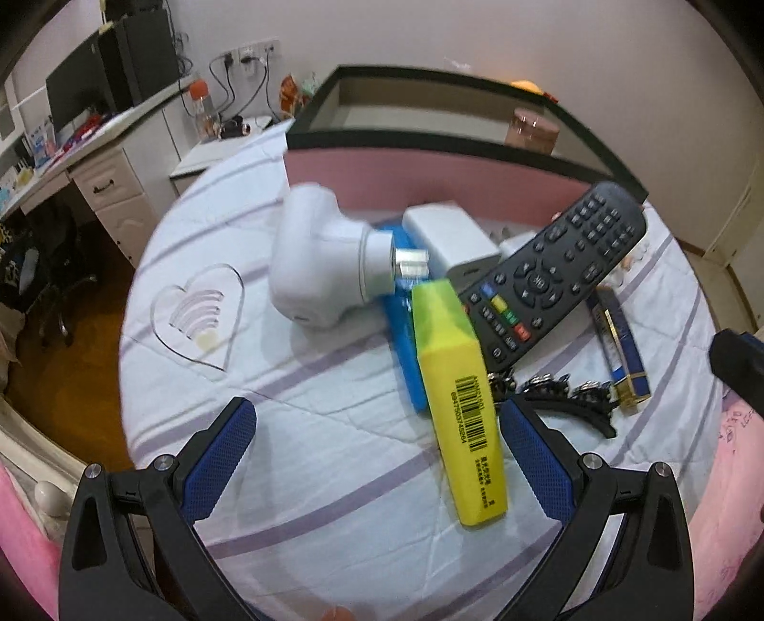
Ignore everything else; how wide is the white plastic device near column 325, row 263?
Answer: 50 mm.
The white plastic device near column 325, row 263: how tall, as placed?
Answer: 49 mm.
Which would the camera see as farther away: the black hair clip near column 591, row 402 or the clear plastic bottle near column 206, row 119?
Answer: The clear plastic bottle.
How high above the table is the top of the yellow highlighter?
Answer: 28 mm.
